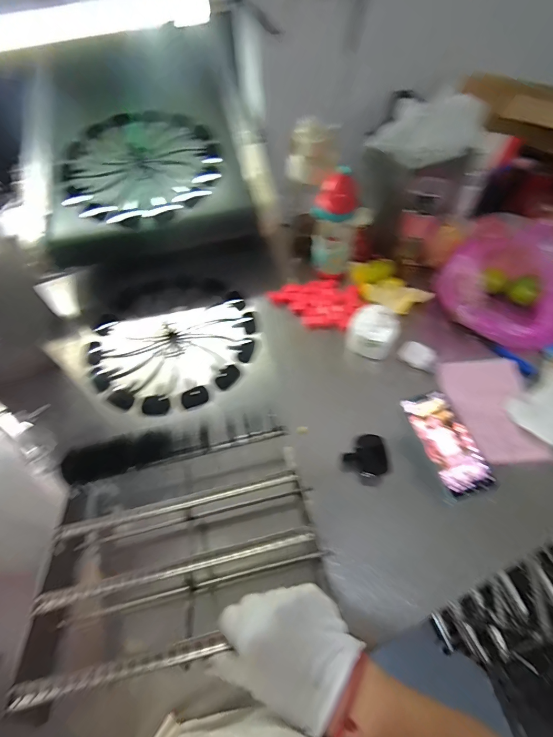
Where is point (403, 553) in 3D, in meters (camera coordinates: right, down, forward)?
(0.192, 0.278, 0.528)

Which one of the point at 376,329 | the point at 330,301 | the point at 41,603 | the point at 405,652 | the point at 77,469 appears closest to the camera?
the point at 41,603

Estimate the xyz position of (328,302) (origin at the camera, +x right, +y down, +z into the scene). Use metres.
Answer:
(0.105, -0.133, 0.701)

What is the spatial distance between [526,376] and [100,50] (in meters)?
1.02

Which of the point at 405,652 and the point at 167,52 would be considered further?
the point at 405,652

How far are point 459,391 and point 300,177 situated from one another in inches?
19.04

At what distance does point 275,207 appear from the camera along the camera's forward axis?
0.72 meters

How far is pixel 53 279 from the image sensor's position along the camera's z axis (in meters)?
0.77

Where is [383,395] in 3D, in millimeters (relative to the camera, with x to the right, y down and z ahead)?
(198, 49, 648)

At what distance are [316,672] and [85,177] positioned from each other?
881 millimetres

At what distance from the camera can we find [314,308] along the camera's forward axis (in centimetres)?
69.7

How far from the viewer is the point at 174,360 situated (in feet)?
2.14

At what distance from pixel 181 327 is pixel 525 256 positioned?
66.7 cm

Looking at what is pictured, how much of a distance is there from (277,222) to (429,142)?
304mm

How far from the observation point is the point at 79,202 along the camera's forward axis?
70.5cm

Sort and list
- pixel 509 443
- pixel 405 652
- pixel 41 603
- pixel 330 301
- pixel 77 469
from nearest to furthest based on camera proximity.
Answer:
pixel 41 603 → pixel 77 469 → pixel 509 443 → pixel 330 301 → pixel 405 652

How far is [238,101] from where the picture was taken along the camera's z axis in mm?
812

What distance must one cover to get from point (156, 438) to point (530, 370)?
603 mm

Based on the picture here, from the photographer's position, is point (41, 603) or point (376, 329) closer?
point (41, 603)

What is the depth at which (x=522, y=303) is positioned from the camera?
637 mm

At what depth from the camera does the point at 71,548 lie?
0.46 metres

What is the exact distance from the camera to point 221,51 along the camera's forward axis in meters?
0.79
